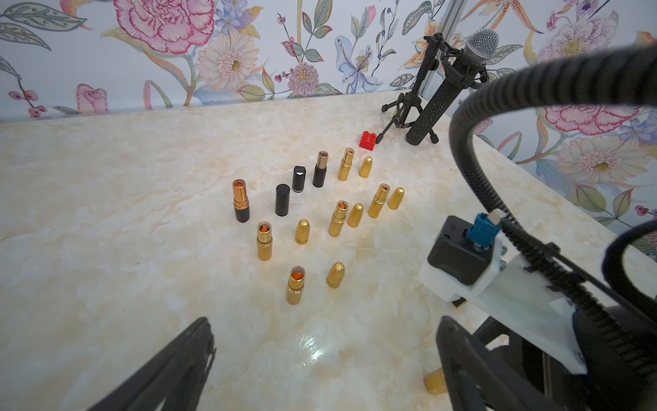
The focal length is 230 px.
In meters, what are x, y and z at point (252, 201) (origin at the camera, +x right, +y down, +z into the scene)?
(-0.116, 0.003, 0.366)

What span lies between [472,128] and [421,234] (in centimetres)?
33.1

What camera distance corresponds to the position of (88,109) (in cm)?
45.7

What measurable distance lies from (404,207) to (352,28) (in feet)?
1.565

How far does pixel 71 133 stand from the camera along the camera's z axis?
391 mm

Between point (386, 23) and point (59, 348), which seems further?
point (386, 23)

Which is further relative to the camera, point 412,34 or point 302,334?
point 412,34

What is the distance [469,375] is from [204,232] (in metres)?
0.321

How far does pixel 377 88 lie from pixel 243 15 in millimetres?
462

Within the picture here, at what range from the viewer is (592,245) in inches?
17.44

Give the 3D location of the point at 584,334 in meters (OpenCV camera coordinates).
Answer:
(0.147, 0.072, 0.131)

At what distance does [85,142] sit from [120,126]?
5.9 centimetres

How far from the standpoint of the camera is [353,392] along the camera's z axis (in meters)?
0.231

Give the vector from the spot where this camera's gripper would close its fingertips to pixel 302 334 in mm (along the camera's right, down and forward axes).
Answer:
(-26, 90, 161)

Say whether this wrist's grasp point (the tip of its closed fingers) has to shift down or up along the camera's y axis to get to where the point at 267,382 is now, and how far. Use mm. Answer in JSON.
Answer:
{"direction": "down", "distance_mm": 116}

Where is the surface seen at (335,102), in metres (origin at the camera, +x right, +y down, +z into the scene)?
(0.028, -0.252, 0.644)

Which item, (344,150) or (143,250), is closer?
(143,250)

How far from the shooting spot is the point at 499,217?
0.413ft

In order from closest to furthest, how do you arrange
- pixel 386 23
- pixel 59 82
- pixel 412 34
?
pixel 59 82
pixel 386 23
pixel 412 34

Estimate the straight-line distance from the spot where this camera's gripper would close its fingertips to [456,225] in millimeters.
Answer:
114

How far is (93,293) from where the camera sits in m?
0.246

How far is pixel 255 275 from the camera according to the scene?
11.42 inches

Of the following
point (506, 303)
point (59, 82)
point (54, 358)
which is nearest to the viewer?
point (506, 303)

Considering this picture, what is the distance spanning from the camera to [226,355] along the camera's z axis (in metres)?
0.232

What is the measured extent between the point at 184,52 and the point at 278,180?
1.077 feet

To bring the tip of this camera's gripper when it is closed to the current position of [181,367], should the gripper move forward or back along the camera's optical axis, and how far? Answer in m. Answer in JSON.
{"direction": "back", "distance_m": 0.019}

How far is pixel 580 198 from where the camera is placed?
0.565 meters
